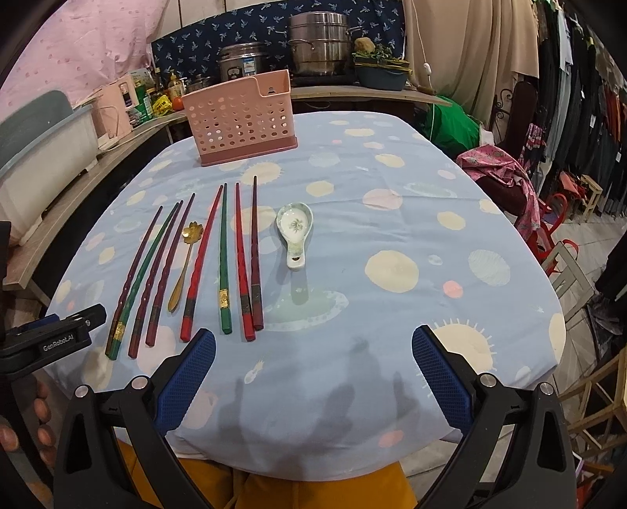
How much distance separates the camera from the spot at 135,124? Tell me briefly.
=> The spot at 135,124 is at a depth of 26.9 inches.
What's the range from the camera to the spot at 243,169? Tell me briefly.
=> The depth of the spot at 243,169 is 14.1 inches.
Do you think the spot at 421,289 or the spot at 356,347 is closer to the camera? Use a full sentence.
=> The nearer to the camera, of the spot at 421,289 and the spot at 356,347, is the spot at 356,347.
